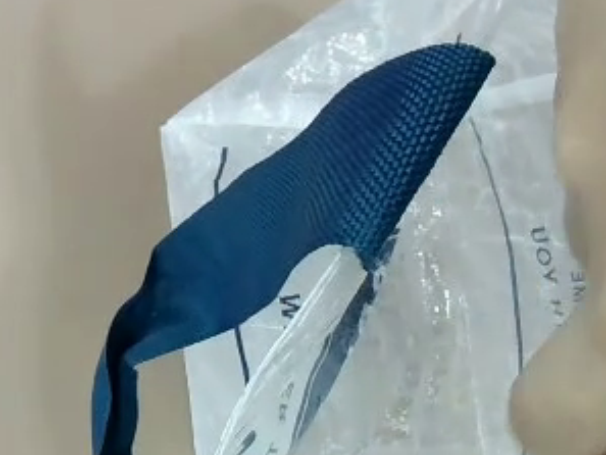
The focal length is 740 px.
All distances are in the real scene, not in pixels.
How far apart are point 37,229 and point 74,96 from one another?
7.3 centimetres

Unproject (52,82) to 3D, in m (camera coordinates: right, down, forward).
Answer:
(-0.128, -0.079, 0.368)

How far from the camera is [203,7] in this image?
1.334 ft

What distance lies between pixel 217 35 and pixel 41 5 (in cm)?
9.9

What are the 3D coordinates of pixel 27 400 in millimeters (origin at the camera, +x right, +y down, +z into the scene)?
(-139, 86, 349)

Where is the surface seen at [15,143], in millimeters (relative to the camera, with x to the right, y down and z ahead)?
(-145, -46, 358)

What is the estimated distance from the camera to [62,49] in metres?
0.372

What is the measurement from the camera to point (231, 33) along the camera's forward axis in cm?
41.3

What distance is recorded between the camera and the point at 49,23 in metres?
0.370

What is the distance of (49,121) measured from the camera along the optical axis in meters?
0.366

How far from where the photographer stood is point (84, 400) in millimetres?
360

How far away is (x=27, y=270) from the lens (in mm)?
355

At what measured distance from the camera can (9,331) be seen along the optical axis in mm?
348

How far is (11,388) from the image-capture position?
0.346 meters
